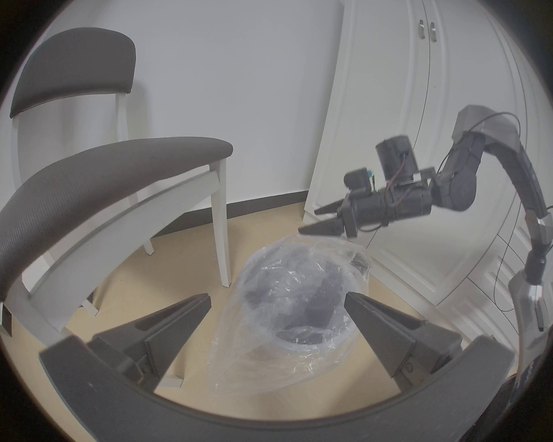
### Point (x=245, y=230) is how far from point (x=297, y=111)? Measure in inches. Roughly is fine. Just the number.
28

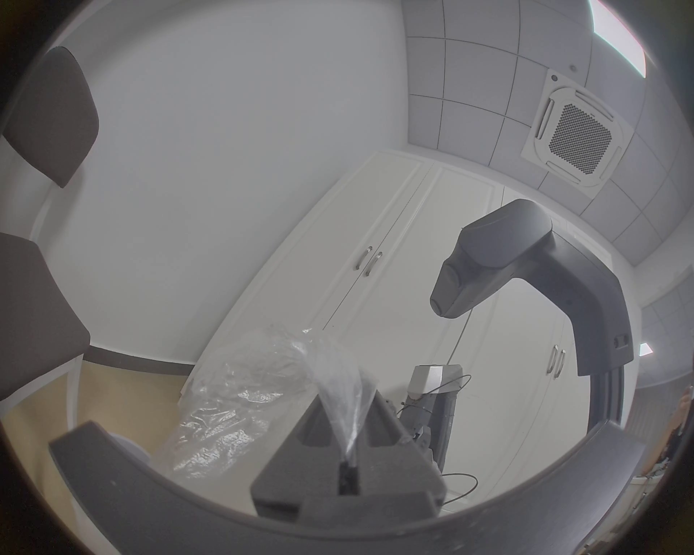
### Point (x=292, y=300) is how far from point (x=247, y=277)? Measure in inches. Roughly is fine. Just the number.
19

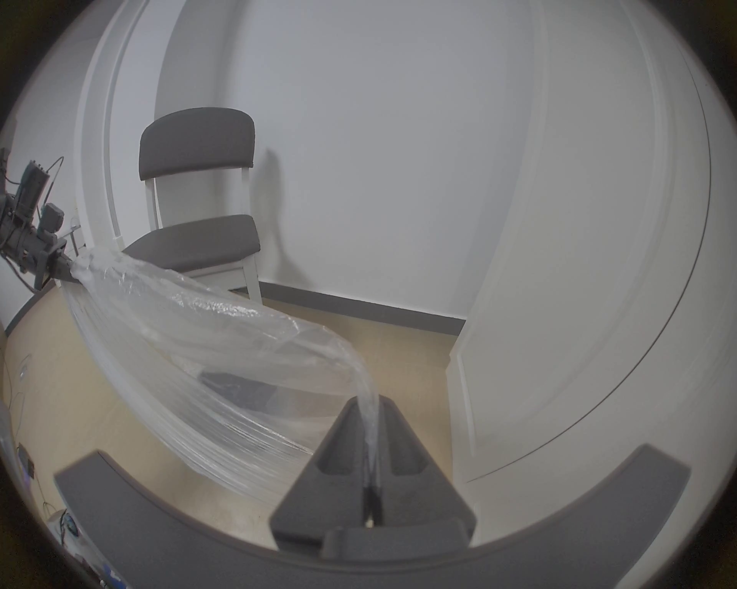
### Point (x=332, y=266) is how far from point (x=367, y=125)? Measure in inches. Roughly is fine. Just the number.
20

